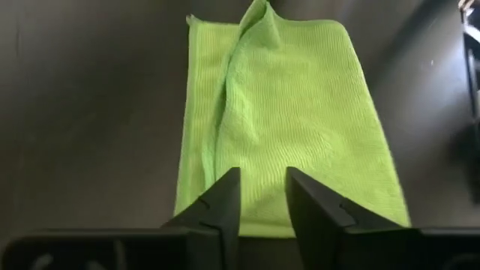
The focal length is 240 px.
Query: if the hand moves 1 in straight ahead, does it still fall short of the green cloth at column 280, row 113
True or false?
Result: true
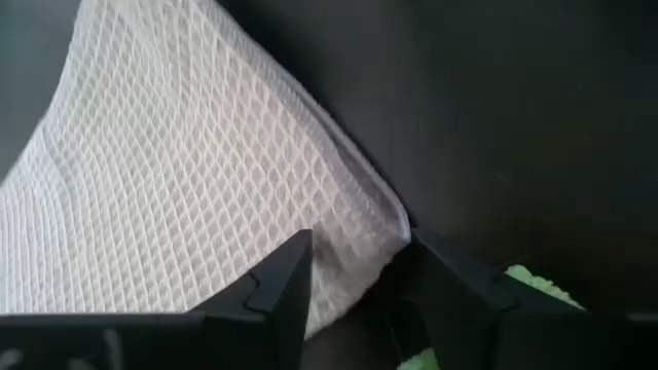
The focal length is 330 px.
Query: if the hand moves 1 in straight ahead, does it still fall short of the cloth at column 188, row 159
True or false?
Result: true
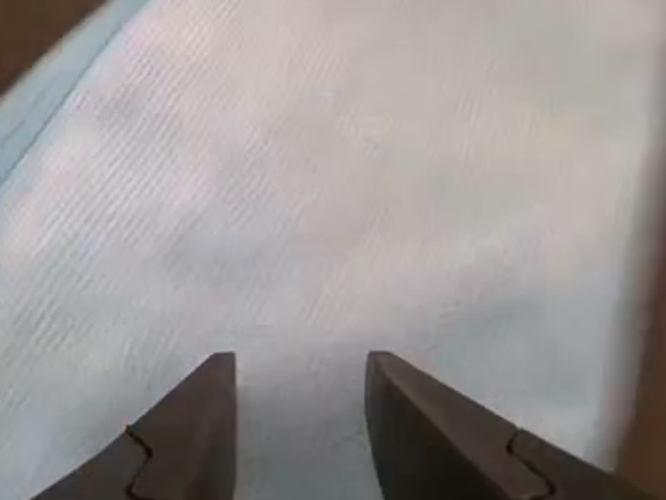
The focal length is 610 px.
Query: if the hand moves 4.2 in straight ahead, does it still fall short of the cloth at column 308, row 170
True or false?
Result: false
